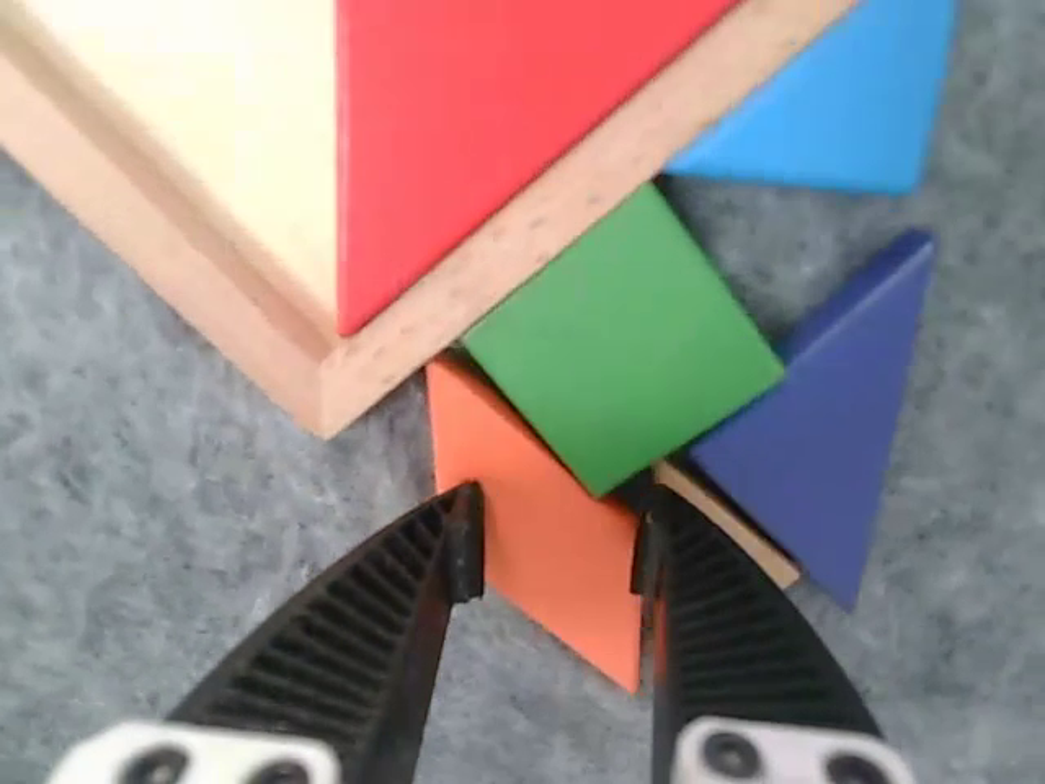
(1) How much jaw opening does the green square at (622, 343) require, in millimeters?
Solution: The estimated width of the green square at (622, 343) is 35 millimeters.
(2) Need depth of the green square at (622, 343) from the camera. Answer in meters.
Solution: In camera coordinates, the green square at (622, 343) has a depth of 0.108 meters.
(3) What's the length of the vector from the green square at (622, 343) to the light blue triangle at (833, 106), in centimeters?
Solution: From the green square at (622, 343) to the light blue triangle at (833, 106) it is 4.1 centimeters.
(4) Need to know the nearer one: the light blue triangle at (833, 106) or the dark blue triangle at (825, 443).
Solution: Comparing the light blue triangle at (833, 106) with the dark blue triangle at (825, 443), the nearer to the camera is the light blue triangle.
